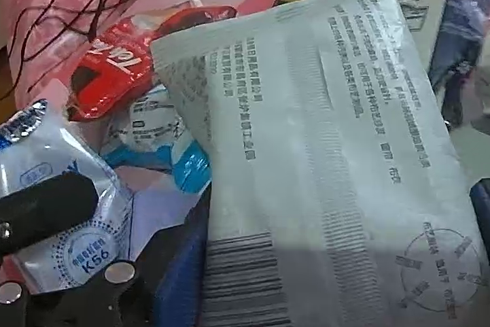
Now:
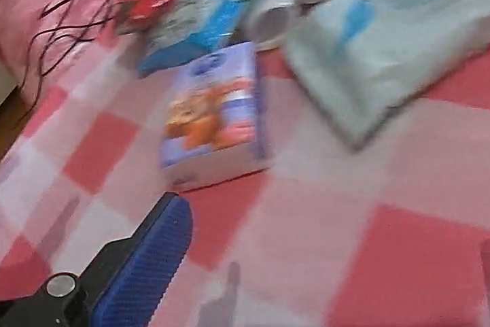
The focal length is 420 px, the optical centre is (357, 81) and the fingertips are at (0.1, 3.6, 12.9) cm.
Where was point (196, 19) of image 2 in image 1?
[168, 132]
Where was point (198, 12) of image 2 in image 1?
[171, 124]
